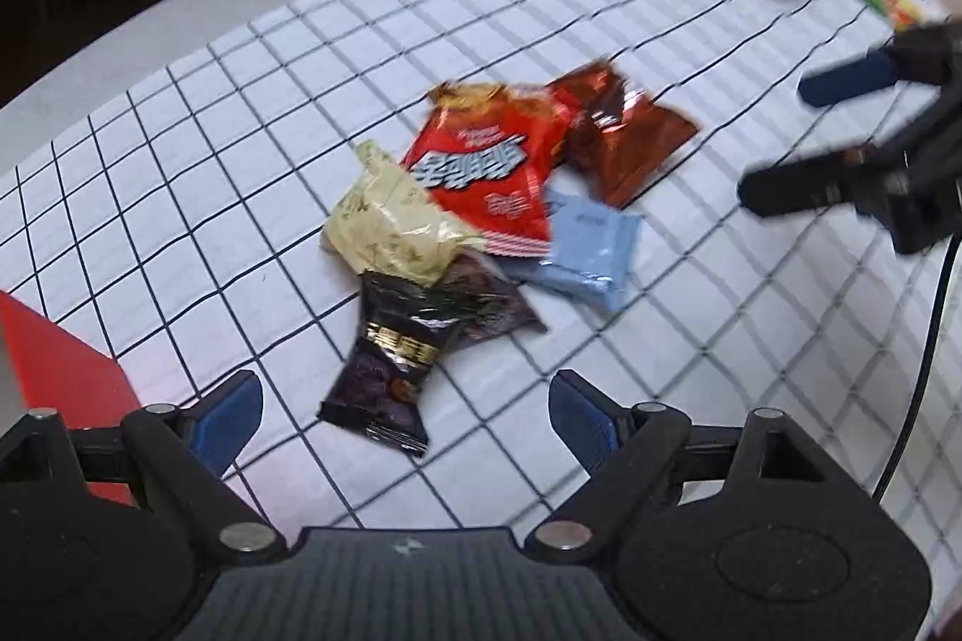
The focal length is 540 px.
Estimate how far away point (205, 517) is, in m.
0.061
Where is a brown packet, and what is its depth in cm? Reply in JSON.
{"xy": [621, 135], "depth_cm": 26.5}
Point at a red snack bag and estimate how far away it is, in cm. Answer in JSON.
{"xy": [485, 151], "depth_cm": 25.9}
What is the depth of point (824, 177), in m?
0.132
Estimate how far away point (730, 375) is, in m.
0.228
